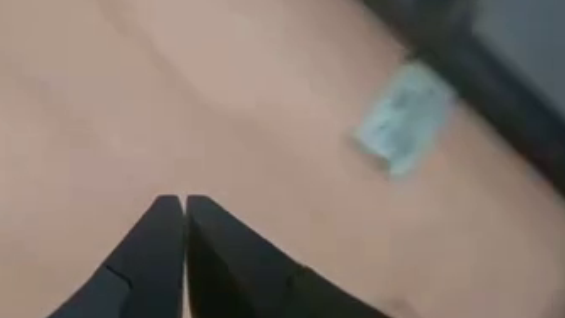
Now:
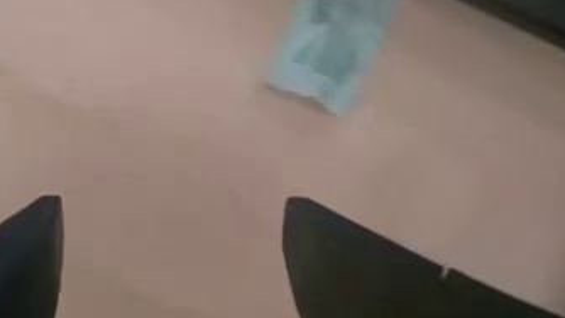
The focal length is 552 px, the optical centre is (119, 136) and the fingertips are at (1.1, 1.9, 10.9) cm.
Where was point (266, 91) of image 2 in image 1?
[350, 143]
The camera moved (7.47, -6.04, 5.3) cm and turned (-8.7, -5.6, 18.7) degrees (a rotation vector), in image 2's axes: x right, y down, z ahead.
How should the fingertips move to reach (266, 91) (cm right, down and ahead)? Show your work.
In image 1: (350, 143)
Lens distortion: small
Corrected for the turn = (350, 143) rotated by (8.7, 5.6, -18.7) degrees = (396, -31)
Disparity in x = 396 - 266 = 130 px
Pixels from centre = 396 - 119 = 277 px
Depth = (focal length · move right - pixels from centre · move ahead) / disparity = (552 · 7.47 - 277 · 5.3) / 130 = (4123.44 - 1468.1) / 130 = 2655.34 / 130 = 20.4 cm
Right of the camera = (x - centre x) · depth / focal length = (266 - 119) · 20.4 / 552 = 5.4 cm
Down from the camera = (y - centre y) · depth / focal length = (91 - 136) · 20.4 / 552 = -1.7 cm
Offset = (right, down, depth) - fingertips = (5.4, -1.7, 20.4) - (1.1, 1.9, 10.9) = (4.3, -3.6, 9.5) cm
Would the fingertips close on that exact spot? no
